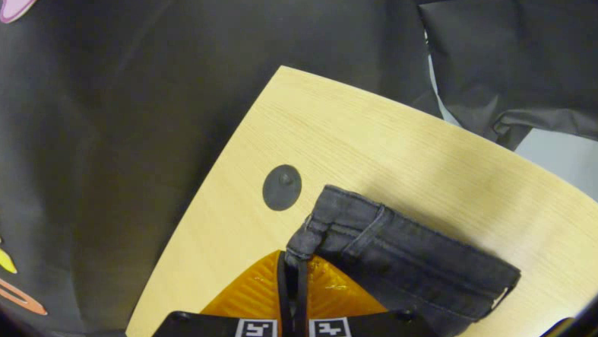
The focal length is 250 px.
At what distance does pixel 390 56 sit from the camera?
435 mm

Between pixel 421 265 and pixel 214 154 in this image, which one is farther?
pixel 214 154

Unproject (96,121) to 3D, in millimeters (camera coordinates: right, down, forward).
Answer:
(-237, -57, 207)

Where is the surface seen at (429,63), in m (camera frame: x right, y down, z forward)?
(0.410, -0.357, 0.609)

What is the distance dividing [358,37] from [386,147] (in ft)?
0.931

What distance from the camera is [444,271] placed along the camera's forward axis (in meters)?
0.127

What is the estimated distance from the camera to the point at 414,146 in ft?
0.612

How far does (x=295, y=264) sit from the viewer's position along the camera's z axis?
0.128 m

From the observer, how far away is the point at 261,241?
0.845ft

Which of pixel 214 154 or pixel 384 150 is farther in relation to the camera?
pixel 214 154

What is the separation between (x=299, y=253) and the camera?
0.136m

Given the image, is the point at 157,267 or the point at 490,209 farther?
the point at 157,267

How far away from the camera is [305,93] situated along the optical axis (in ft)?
0.953

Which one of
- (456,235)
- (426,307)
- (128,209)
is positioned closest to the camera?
(426,307)

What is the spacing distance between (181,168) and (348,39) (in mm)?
360

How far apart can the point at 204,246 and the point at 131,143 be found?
191 millimetres

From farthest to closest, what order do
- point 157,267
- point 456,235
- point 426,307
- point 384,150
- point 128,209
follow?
point 157,267, point 128,209, point 384,150, point 456,235, point 426,307

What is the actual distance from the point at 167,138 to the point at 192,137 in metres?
0.037

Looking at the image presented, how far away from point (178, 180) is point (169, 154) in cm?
5.6

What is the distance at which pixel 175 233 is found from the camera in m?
0.383

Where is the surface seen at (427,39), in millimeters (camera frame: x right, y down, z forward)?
(362, -394, 515)

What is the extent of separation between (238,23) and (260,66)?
0.260ft

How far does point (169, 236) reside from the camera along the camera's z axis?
0.381 m
